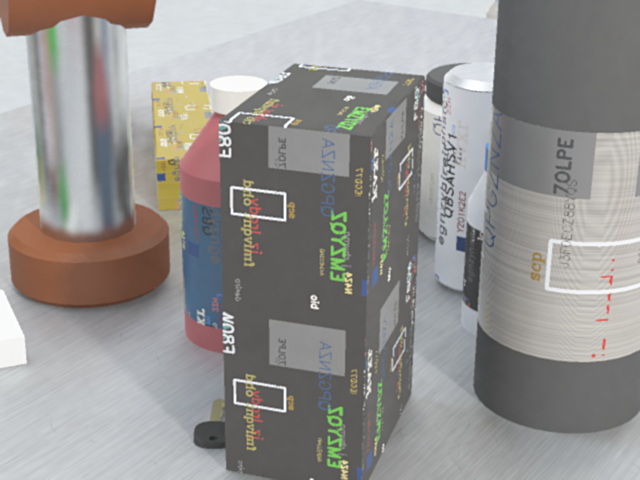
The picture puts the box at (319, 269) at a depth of 53.5 cm.
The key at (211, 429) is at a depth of 61.7 cm.
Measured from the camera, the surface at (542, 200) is 58.4 cm away.
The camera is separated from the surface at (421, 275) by 79.8 cm.
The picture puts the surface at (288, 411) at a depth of 56.7 cm.
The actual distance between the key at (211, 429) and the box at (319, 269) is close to 12.6 cm.
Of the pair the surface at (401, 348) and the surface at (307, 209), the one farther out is the surface at (401, 348).
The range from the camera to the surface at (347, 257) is 52.9 cm.
